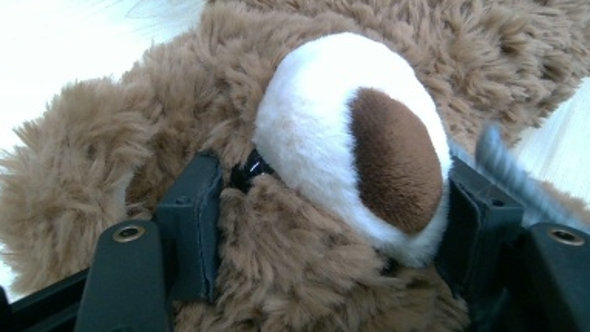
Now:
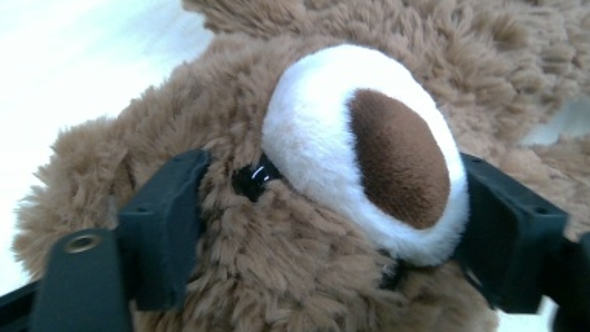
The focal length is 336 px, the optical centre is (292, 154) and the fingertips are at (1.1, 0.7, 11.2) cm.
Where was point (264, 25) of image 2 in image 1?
out of view
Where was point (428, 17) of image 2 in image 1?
[436, 7]
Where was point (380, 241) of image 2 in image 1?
[371, 242]
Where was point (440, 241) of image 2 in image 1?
[426, 245]
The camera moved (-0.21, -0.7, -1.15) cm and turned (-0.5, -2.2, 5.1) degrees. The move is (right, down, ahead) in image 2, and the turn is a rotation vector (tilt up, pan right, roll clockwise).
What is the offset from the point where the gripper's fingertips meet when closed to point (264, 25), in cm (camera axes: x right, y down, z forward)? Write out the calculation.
Match in image 1: out of view, so can't triangulate
Estimated depth: about 17.3 cm
Right of the camera = (x - centre x) * depth / focal length = (264 - 292) * 17.3 / 336 = -1.4 cm
Down from the camera = (y - centre y) * depth / focal length = (25 - 154) * 17.3 / 336 = -6.6 cm
Offset = (right, down, depth) - fingertips = (-1.4, -6.6, 17.3) - (1.1, 0.7, 11.2) = (-2.5, -7.3, 6.1) cm
Between the fingers? no
